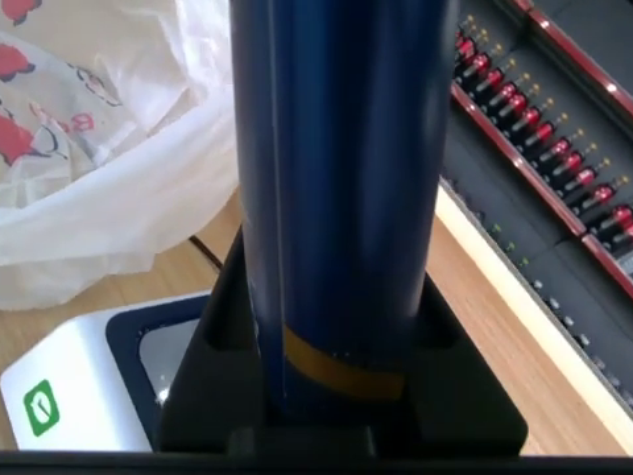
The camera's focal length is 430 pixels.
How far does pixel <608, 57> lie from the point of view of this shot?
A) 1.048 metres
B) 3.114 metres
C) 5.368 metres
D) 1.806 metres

D) 1.806 metres

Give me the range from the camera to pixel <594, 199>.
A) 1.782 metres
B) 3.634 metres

A) 1.782 metres

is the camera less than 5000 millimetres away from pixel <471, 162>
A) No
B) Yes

B) Yes

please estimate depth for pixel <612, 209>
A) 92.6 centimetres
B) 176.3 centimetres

B) 176.3 centimetres

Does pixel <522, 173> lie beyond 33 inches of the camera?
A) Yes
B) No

A) Yes

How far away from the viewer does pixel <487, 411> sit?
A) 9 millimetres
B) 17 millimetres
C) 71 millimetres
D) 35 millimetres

C) 71 millimetres

